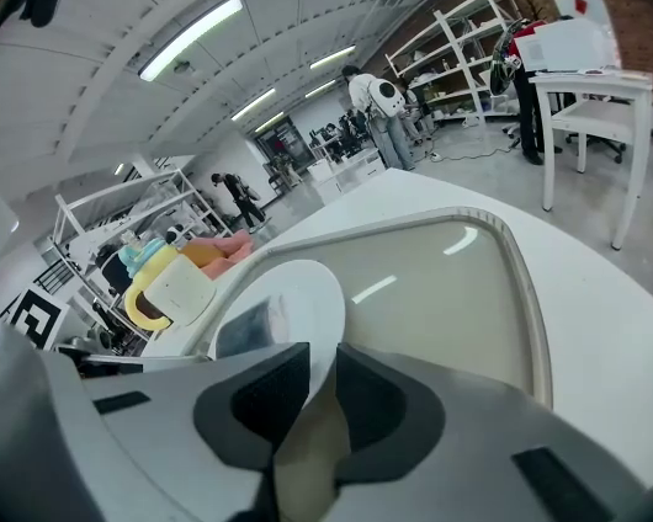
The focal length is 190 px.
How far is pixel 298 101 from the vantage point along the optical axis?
3815 mm

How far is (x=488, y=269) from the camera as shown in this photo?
0.12 m

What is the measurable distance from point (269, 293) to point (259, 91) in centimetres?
491.8

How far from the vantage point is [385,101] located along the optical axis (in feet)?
4.95

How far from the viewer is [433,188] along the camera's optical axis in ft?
0.80

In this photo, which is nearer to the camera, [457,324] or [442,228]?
[457,324]

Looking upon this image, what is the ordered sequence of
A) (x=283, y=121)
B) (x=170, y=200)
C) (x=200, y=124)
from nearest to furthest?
1. (x=170, y=200)
2. (x=200, y=124)
3. (x=283, y=121)

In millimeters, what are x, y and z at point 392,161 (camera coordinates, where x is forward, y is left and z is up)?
(2034, -812, 1214)

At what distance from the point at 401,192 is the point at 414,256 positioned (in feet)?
0.53

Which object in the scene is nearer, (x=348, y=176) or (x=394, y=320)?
(x=394, y=320)

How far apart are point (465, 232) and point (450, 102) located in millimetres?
4007

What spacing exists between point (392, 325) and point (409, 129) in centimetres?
333.9

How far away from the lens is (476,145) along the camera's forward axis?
1.61 metres

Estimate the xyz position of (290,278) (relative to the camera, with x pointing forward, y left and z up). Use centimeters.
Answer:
(17.2, 3.4, -1.7)

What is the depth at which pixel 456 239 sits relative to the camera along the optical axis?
15.9 centimetres

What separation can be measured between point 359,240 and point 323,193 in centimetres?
214.0

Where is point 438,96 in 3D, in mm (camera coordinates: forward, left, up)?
(2272, -1966, 2865)

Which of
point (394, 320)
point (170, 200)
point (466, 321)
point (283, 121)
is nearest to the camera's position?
point (466, 321)

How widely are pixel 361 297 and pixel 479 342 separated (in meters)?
0.11

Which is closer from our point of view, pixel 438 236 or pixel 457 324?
pixel 457 324

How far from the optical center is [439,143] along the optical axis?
2.17 m

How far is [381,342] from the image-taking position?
136 millimetres

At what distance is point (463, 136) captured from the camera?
6.385 ft
